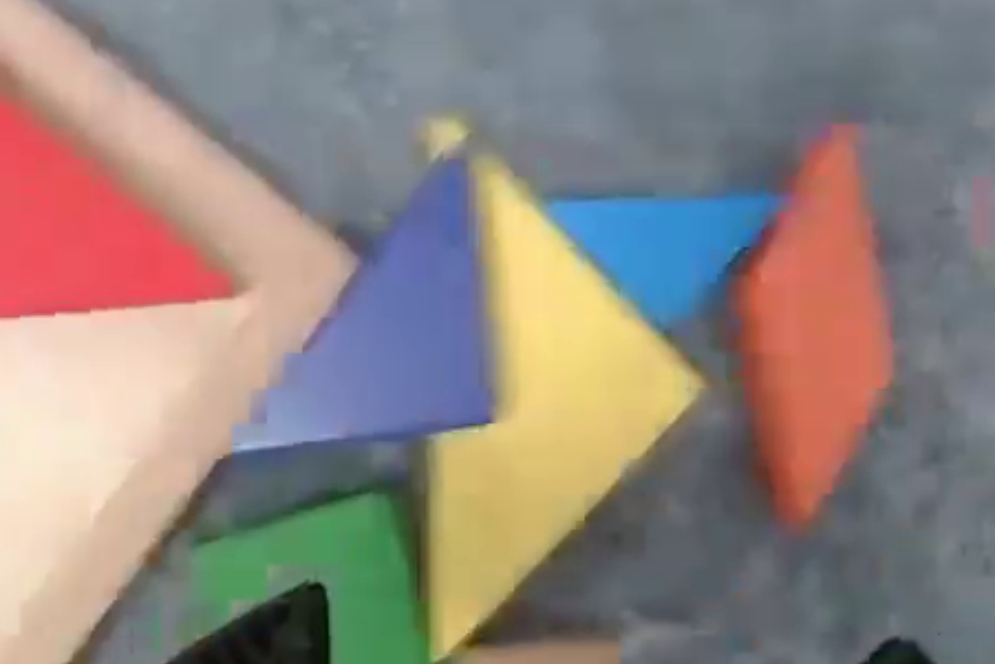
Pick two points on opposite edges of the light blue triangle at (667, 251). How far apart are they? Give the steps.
True size ≈ 2.3 cm
Edges: (666, 199), (669, 324)
Apparent size = √((669 − 666)² + (324 − 199)²) = 125 px
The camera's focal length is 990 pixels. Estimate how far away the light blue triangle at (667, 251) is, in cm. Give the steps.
Distance from the camera = focal length × true size / apparent size = 990 × 2.3 / 125 = 18.2 cm
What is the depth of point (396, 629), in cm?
17.8
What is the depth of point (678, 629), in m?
0.196
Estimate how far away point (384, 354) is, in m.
0.172
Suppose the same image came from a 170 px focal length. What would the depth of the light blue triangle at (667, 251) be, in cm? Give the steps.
Distance from the camera = focal length × true size / apparent size = 170 × 2.3 / 125 = 3.1 cm
